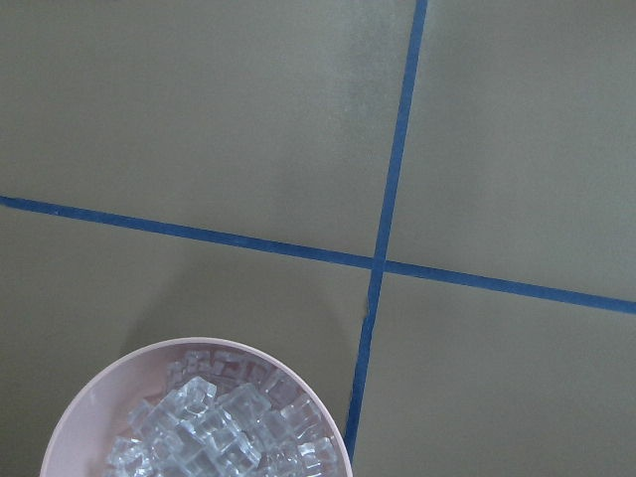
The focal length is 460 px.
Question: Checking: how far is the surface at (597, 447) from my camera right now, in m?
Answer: about 0.370 meters

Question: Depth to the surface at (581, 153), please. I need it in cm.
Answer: about 39.5 centimeters

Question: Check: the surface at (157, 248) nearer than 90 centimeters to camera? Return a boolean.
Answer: true

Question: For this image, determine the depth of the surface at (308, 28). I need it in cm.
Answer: about 42.0 centimeters

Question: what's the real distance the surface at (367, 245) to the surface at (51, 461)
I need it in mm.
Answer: about 273 millimeters

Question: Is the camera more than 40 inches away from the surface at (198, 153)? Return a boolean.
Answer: false

